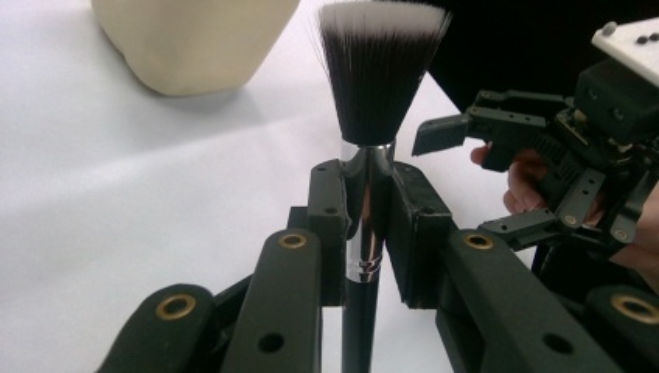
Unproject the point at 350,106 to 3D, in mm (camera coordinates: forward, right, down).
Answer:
(80, 5, -19)

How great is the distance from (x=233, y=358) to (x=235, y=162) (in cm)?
17.3

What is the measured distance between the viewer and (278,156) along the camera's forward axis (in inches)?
9.21

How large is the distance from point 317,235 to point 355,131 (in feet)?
0.089

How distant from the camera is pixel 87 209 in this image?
0.485 ft

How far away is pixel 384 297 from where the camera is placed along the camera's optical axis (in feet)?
0.750

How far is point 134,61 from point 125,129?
0.039 metres

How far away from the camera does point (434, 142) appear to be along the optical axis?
0.226m

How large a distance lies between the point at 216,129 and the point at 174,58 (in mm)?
52

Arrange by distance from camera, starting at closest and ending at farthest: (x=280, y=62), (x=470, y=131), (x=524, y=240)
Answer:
1. (x=524, y=240)
2. (x=470, y=131)
3. (x=280, y=62)

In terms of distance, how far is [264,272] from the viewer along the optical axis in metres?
0.064

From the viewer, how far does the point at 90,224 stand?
0.146m

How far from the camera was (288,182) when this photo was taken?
22.7 centimetres

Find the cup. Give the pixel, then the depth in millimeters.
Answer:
(193, 41), 164 millimeters

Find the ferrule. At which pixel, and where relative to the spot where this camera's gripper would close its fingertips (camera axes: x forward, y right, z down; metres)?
(369, 210), offset (-0.019, 0.001, 0.005)

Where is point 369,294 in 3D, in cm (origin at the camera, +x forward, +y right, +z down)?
(10.2, 1.2, 3.3)

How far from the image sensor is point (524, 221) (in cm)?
17.4

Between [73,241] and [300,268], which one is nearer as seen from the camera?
[300,268]

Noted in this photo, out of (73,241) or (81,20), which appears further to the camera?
(81,20)
